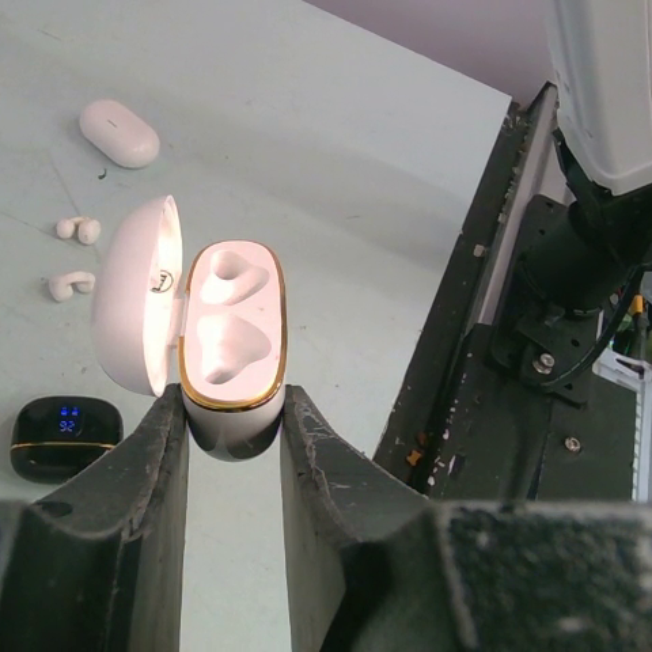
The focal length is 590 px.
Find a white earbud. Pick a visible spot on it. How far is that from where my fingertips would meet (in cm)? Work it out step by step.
Where the fingertips would meet: at (240, 396), depth ≈ 14.9 cm
White earbud: at (87, 227), depth ≈ 37.4 cm
Forward = object depth − fingertip depth = 37.4 − 14.9 = 22.5 cm
Right of the fingertips ≈ -10.2 cm
Down from the fingertips ≈ -8.2 cm
Distance = √(forward² + right² + down²) = √(22.5² + (-10.2)² + (-8.2)²) = 26.0 cm
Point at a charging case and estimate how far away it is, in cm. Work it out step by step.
Pixel: (208, 313)
Opposite edges: (96, 276), (283, 373)
Size in the image = √((283 − 96)² + (373 − 276)²) = 211 px
True size ≈ 4.2 cm
Distance = focal length × true size ÷ size in the image = 590 × 4.2 ÷ 211 = 11.7 cm
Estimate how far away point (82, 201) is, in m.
0.403
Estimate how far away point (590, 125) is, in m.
0.281
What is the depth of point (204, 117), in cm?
48.2
